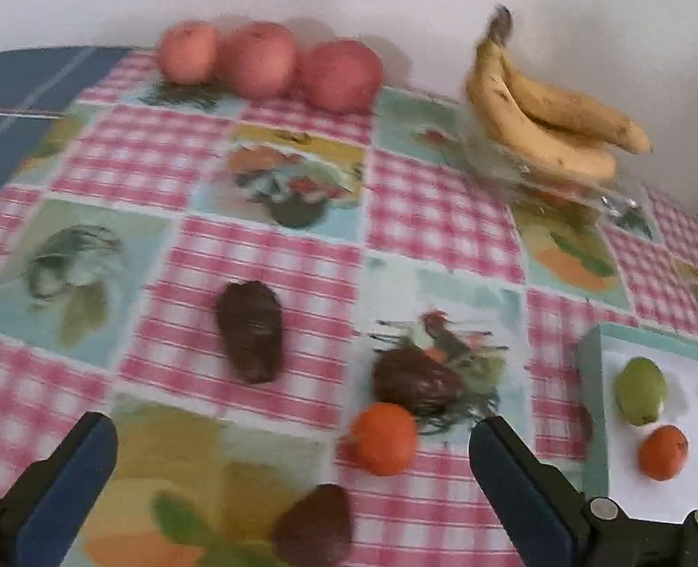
Which one is closer up, the spot at column 173, row 284 or the spot at column 153, row 511? Answer in JSON.
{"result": "spot at column 153, row 511"}
How far apart are the spot at column 163, row 462 and the spot at column 173, row 284 in real space, point to point? [inches] Answer in JSON.
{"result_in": 4.2}
So how far away from us is the spot at column 177, row 74 in this picture? [inches] Answer in JSON.
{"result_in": 13.7}
